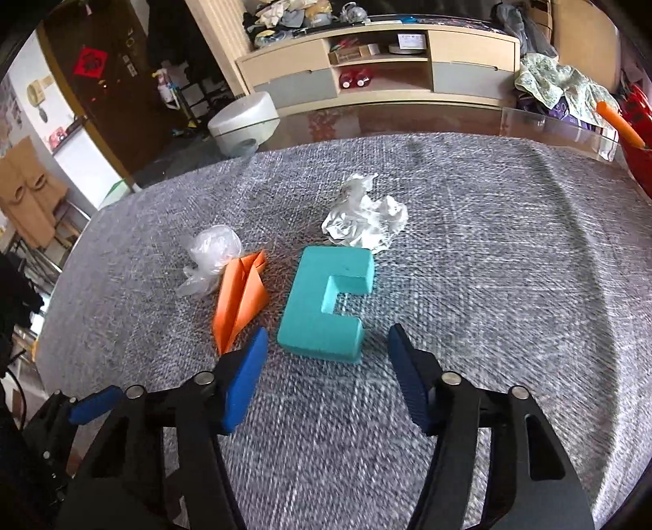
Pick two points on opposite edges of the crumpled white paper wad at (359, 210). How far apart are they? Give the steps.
True size ~ 4.2 cm
Opposite edges: (336, 198), (399, 232)
Apparent size = sqrt((399 - 336)**2 + (232 - 198)**2) = 72 px
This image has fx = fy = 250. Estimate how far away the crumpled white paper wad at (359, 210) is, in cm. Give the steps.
Depth = focal length * true size / apparent size = 250 * 4.2 / 72 = 14.6 cm
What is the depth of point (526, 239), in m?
0.128
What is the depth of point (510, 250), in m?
0.129
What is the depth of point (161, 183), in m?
0.316
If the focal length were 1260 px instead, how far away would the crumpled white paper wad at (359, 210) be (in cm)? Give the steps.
Depth = focal length * true size / apparent size = 1260 * 4.2 / 72 = 73.5 cm
